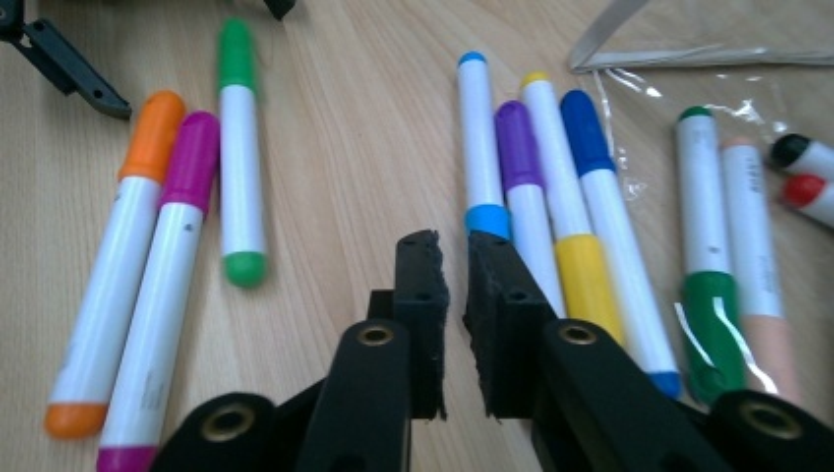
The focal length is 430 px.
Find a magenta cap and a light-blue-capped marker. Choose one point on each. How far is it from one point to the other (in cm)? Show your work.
Magenta cap: at (195, 156), depth ≈ 16.4 cm
Light-blue-capped marker: at (488, 215), depth ≈ 16.2 cm
Difference in the image plane ≈ 11.5 cm
Depth difference = 16.4 − 16.2 = 0.2 cm
Total distance = √(difference in the image plane² + depth difference²) = √(11.5² + 0.2²) = 11.5 cm
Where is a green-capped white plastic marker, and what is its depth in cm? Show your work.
Location: (240, 199)
Edges: (221, 154), (259, 152)
Size in the image = √((259 − 221)² + (154 − 152)²) = 38 px
Real size ≈ 1.4 cm
Distance from the camera = focal length × real size / size in the image = 430 × 1.4 / 38 = 15.8 cm
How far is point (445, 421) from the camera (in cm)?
14.2
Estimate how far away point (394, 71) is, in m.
0.214
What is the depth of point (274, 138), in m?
0.191
